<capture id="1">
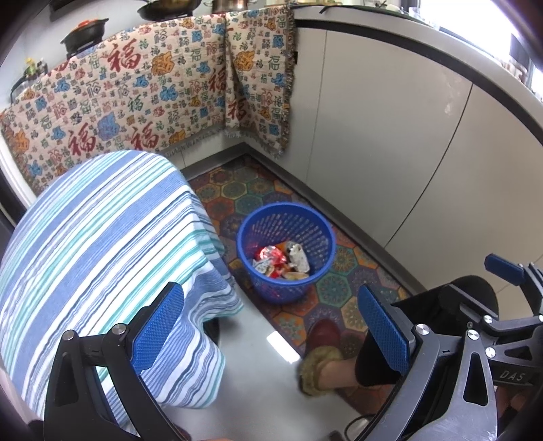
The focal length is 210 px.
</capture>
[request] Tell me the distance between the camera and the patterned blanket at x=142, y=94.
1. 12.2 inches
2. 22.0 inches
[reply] 2.
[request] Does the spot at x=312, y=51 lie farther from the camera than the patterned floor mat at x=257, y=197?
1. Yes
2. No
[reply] 2.
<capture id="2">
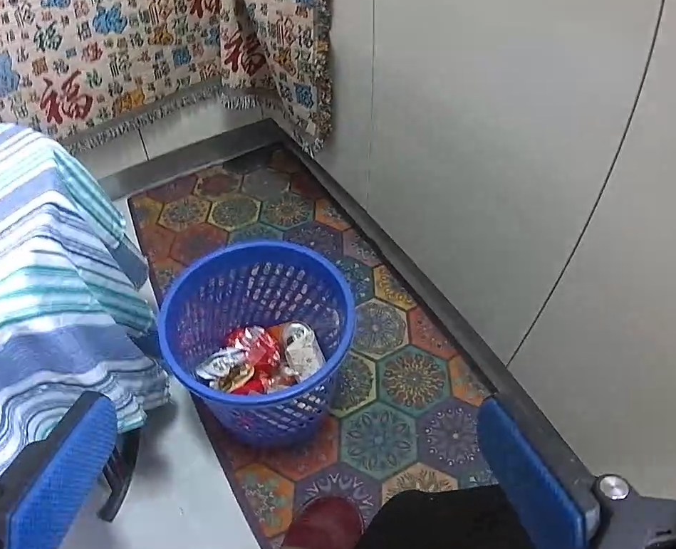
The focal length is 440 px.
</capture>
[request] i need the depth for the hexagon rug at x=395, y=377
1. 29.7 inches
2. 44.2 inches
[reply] 1.
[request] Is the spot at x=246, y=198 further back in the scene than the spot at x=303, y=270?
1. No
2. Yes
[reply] 2.
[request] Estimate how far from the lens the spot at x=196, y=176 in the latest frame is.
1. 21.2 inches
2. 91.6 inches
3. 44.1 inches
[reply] 3.
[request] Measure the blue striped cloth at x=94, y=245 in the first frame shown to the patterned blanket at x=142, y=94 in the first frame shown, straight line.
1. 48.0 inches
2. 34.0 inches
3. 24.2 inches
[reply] 3.
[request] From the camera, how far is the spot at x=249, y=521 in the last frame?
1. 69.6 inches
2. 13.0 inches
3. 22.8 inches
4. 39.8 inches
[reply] 3.
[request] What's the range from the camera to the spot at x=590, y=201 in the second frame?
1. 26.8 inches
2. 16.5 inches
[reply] 2.
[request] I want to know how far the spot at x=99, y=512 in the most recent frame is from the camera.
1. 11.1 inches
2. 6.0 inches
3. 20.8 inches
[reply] 3.
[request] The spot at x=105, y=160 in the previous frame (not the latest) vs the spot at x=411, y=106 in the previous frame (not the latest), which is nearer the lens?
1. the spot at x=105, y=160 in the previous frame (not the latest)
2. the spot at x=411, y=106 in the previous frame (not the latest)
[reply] 2.
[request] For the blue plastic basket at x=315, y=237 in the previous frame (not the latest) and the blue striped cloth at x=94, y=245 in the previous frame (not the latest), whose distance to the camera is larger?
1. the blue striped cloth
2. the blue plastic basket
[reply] 2.
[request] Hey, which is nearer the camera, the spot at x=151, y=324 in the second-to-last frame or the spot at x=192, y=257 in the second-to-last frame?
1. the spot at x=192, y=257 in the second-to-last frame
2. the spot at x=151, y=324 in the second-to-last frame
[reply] 2.
